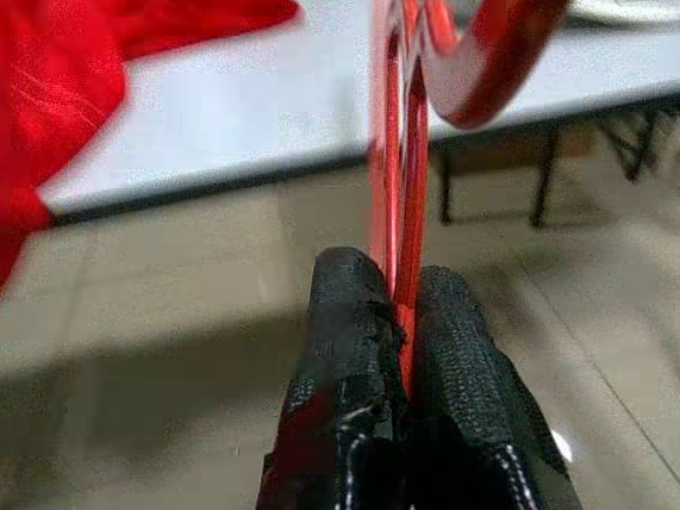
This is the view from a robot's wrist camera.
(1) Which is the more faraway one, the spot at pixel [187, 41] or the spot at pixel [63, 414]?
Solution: spot at pixel [63, 414]
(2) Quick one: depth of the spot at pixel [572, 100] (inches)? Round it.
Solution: 11
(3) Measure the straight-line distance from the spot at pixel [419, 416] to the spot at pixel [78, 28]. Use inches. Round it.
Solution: 17
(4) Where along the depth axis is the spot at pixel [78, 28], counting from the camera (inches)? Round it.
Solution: 15
